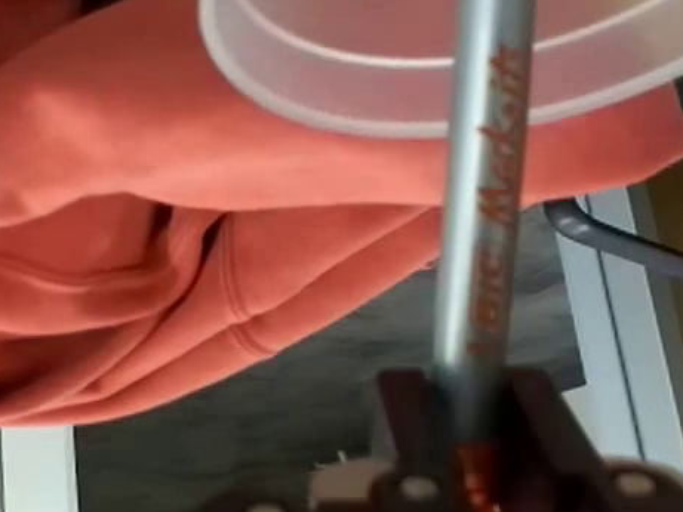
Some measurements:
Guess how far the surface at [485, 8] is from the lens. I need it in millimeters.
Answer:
151 millimeters
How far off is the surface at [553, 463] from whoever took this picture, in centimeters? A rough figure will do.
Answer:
14 centimeters
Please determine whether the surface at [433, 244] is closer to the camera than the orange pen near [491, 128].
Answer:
no
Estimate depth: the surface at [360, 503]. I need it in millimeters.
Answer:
133 millimeters
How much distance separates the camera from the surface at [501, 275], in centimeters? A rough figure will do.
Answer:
16 centimeters
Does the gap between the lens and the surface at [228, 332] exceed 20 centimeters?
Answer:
yes
